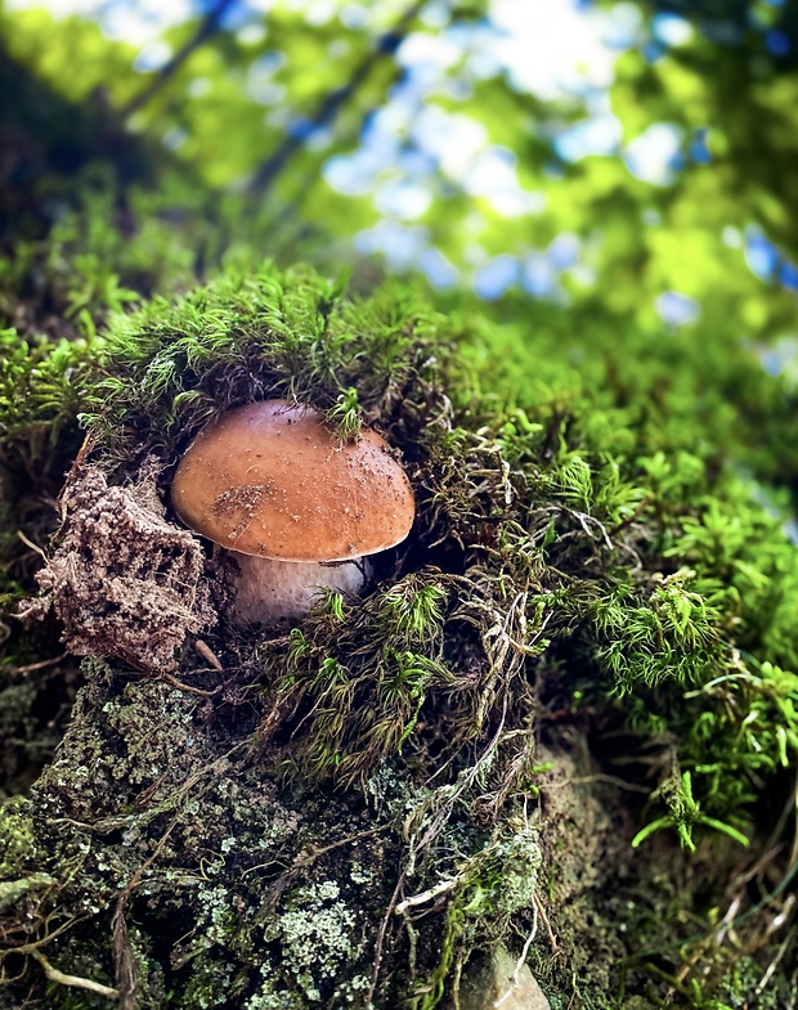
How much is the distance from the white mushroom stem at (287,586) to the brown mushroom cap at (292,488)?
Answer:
About 3.5cm apart.
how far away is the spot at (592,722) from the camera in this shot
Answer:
Estimated at 37.3cm.
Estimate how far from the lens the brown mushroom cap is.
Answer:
The depth is 31.5cm.
